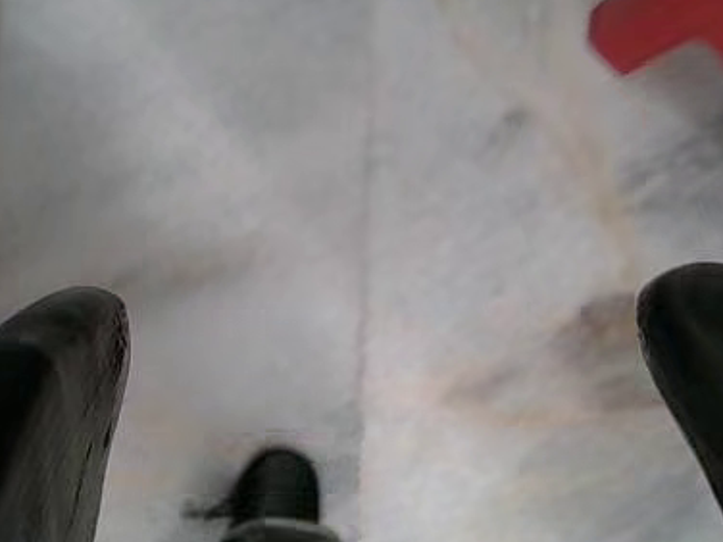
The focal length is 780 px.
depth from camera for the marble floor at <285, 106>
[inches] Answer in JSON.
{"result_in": 25.0}

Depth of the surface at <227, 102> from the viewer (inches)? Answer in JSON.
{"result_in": 24.7}

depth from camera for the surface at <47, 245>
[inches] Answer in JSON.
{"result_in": 23.4}

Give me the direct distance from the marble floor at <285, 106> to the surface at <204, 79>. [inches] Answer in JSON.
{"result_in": 2.8}

